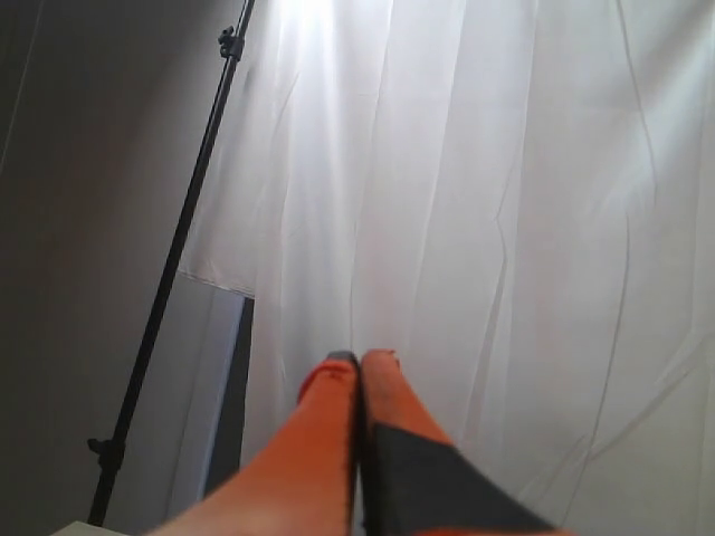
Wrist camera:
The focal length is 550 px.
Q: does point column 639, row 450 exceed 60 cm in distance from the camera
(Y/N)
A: Y
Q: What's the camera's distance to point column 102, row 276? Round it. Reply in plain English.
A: The z-distance from the camera to point column 102, row 276 is 119 cm.
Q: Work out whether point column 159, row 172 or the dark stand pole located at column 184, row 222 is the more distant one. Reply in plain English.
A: Between point column 159, row 172 and the dark stand pole located at column 184, row 222, the one lying at greater depth is point column 159, row 172.
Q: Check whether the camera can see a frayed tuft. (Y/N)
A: N
